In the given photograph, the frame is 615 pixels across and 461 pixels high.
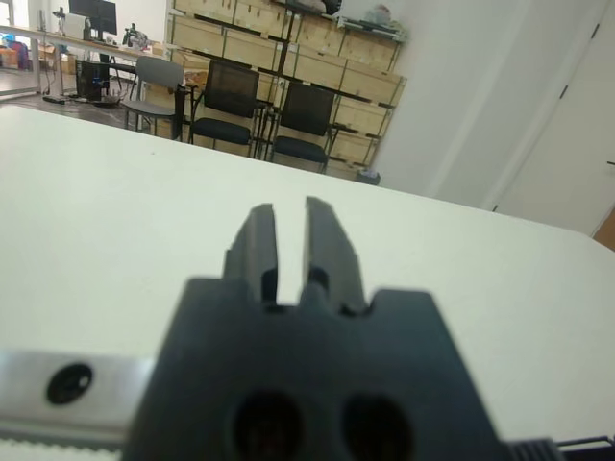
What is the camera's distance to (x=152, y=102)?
6.862 feet

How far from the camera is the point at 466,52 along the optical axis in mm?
2088

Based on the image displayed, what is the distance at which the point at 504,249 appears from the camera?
0.497 metres

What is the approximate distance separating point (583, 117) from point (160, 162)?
2.528 metres

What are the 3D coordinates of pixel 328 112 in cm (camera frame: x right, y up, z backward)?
(28.9, 91.7, -217.9)

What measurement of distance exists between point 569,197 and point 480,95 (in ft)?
3.097

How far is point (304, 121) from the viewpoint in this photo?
7.138 feet

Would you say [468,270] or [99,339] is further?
[468,270]

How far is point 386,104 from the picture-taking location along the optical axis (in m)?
2.343

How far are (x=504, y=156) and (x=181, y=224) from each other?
102.60 inches

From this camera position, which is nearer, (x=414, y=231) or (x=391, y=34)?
(x=414, y=231)

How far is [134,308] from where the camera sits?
0.211m

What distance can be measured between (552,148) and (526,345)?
7.833 feet

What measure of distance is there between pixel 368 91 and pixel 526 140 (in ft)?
4.018

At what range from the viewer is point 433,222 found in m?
0.527

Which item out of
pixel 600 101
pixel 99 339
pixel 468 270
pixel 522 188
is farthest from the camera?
pixel 522 188

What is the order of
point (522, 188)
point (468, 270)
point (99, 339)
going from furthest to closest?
1. point (522, 188)
2. point (468, 270)
3. point (99, 339)

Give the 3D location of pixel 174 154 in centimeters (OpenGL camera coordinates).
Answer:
(-21.6, 14.5, -52.8)

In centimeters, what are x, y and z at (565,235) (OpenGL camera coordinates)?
(69.3, -1.0, -70.2)

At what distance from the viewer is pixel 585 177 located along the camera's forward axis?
5.507 ft

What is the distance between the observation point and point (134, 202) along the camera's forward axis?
0.342 metres

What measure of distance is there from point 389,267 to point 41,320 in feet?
1.061
